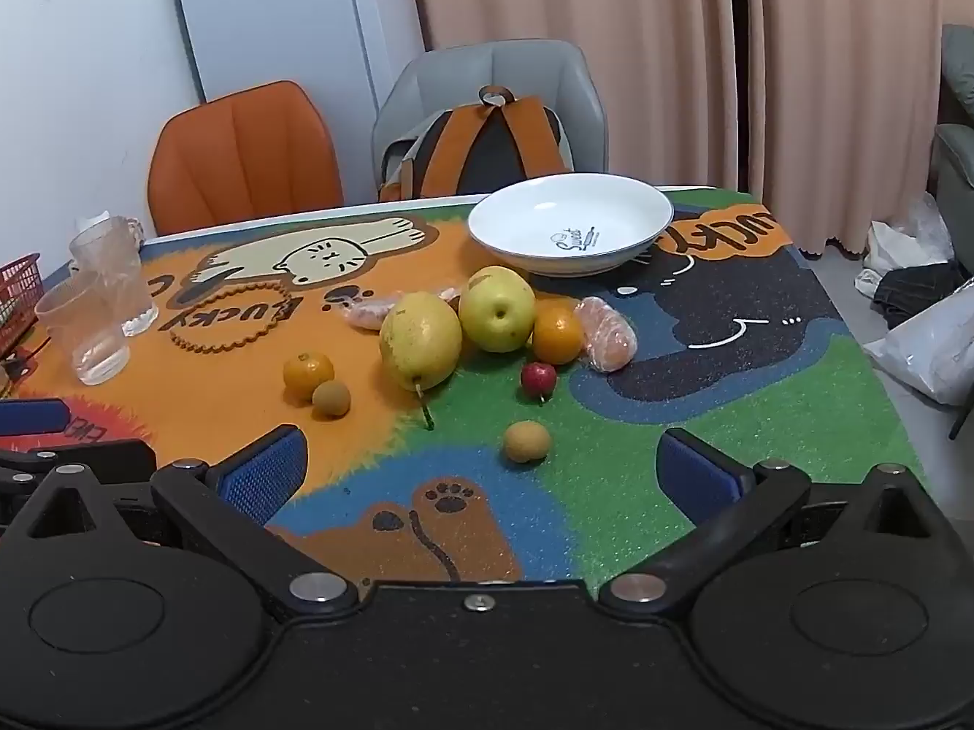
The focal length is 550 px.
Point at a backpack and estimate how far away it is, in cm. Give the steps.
Position in the image: (490, 145)
Opposite edges: (401, 162), (558, 120)
Apparent size = √((558 - 401)² + (162 - 120)²) = 163 px
Actual size ≈ 29.0 cm
Depth = focal length × actual size / apparent size = 550 × 29.0 / 163 = 97.9 cm
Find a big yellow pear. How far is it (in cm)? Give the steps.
Position in the image: (420, 339)
Opposite edges: (387, 370), (454, 311)
Apparent size = √((454 - 387)² + (370 - 311)²) = 89 px
Actual size ≈ 6.3 cm
Depth = focal length × actual size / apparent size = 550 × 6.3 / 89 = 38.9 cm
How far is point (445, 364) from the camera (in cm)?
37.2
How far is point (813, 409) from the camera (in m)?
0.31
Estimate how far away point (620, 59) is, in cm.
151.0
